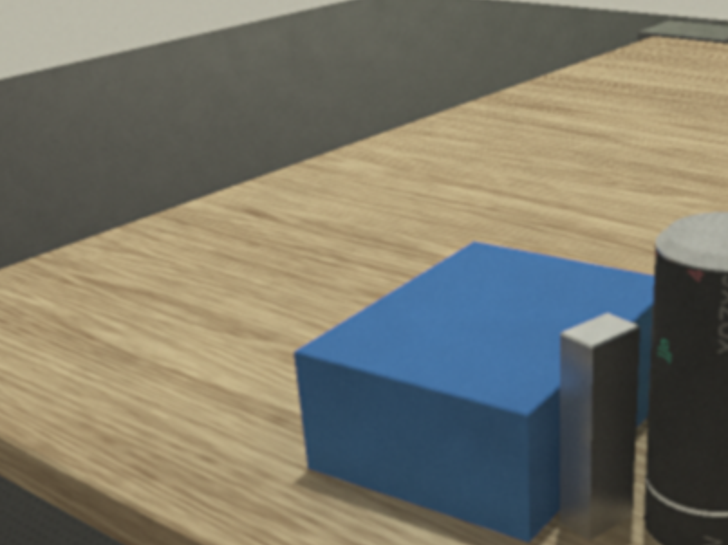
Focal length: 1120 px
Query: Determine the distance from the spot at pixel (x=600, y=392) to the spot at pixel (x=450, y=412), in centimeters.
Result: About 6.4 cm.
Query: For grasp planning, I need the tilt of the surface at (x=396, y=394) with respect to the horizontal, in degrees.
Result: About 90°.
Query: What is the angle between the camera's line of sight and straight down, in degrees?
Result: About 68°.
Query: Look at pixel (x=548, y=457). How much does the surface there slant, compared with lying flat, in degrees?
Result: About 90°.
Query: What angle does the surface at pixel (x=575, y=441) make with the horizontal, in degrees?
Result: About 90°.
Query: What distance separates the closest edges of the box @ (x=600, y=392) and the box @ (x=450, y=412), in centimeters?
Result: About 0.4 cm.
